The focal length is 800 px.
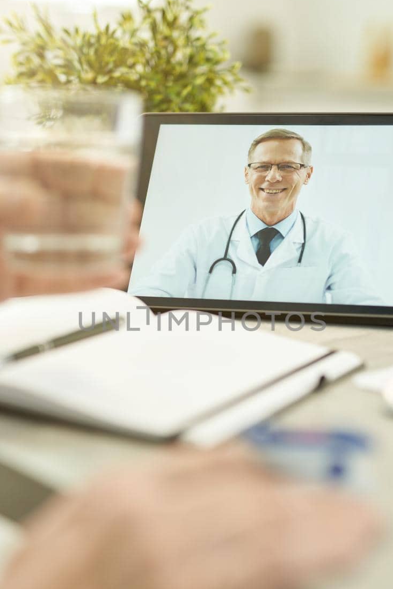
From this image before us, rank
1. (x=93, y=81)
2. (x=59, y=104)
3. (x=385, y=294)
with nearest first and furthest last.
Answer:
1. (x=59, y=104)
2. (x=385, y=294)
3. (x=93, y=81)

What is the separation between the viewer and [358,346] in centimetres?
72

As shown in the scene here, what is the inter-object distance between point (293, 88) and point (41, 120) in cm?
498

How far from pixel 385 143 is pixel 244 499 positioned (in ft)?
1.82

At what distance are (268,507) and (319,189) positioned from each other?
20.0 inches

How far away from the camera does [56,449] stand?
19.3 inches

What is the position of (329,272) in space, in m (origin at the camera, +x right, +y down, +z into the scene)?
(0.13, -0.02, 0.80)

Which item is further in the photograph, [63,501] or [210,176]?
[210,176]

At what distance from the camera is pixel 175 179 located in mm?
866

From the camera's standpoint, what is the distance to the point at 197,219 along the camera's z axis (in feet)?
2.74

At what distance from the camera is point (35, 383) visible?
542 millimetres

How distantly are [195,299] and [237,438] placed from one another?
0.33 metres

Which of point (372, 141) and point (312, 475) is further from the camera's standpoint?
point (372, 141)

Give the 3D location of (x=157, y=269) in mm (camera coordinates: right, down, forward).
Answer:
(-41, -26, 829)

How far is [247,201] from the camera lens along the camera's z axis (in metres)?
0.82

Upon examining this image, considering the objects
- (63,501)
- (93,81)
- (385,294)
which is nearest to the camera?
(63,501)

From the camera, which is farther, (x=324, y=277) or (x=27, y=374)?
(x=324, y=277)

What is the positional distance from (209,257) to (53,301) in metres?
0.17

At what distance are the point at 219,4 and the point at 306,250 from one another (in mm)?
4849

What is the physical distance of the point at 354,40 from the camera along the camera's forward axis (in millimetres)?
5365

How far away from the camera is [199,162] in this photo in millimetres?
866

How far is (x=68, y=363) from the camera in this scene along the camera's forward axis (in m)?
0.59

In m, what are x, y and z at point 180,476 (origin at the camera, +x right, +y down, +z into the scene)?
(-0.01, 0.09, 0.39)
